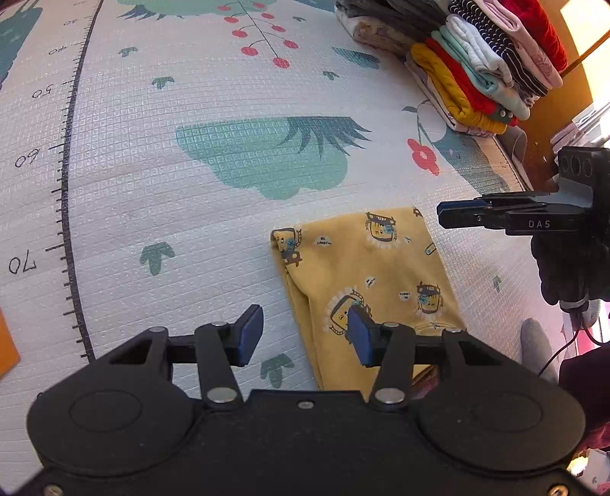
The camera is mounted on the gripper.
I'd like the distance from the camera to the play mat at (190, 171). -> It's roughly 22 centimeters from the lens.
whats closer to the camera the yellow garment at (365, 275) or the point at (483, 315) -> The yellow garment at (365, 275), it seems.
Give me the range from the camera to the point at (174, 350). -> It's roughly 8 centimeters from the lens.
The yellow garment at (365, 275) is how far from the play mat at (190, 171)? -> 16 centimeters or so.
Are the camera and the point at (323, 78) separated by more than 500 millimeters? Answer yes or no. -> no
